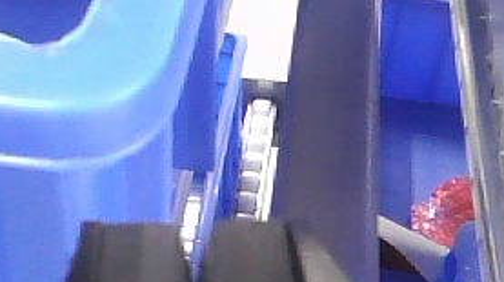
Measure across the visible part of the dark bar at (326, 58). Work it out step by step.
Actual size ≈ 3.7 cm
Opposite edges: (292, 58), (379, 59)
Size in the image = √((379 - 292)² + (59 - 58)²) = 87 px
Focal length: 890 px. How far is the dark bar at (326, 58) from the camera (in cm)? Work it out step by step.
Depth = focal length × actual size / size in the image = 890 × 3.7 / 87 = 37.9 cm
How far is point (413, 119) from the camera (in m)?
1.120
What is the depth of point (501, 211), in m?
0.366
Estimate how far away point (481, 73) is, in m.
0.438
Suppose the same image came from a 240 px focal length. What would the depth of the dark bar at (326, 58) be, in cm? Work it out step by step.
Depth = focal length × actual size / size in the image = 240 × 3.7 / 87 = 10.2 cm
